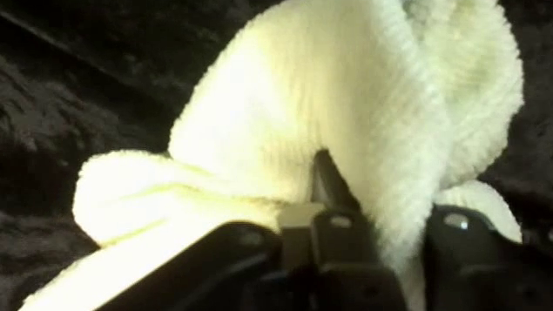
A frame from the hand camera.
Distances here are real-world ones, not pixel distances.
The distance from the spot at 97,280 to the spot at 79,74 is 13.4 cm.
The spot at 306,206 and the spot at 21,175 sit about 20.6 cm from each other.
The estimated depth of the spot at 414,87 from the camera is 14.2 cm.
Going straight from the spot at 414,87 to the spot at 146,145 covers 17.2 cm.
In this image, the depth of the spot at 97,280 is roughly 16.3 cm.
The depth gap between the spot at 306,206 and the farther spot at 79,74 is 13.0 cm.
